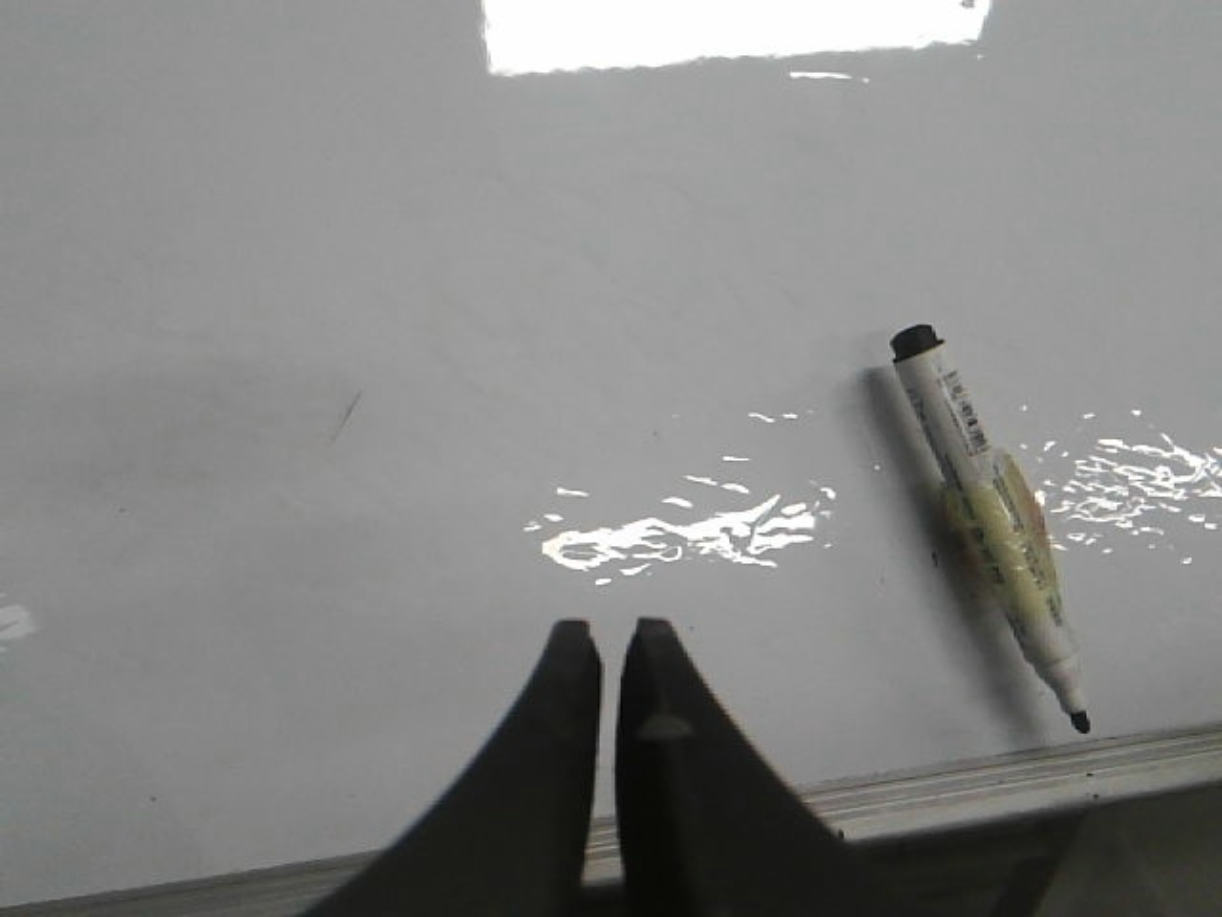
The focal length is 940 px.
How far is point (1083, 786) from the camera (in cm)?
30.0
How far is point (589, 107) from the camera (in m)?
0.291
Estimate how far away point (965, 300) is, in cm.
30.6
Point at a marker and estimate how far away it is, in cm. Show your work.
Location: (995, 511)
Opposite edges: (900, 335), (1080, 672)
Span in pixels = √((1080 − 900)² + (672 − 335)²) = 382 px
Actual span ≈ 11.2 cm
Distance from the camera = focal length × actual span ÷ span in pixels = 940 × 11.2 ÷ 382 = 27.6 cm
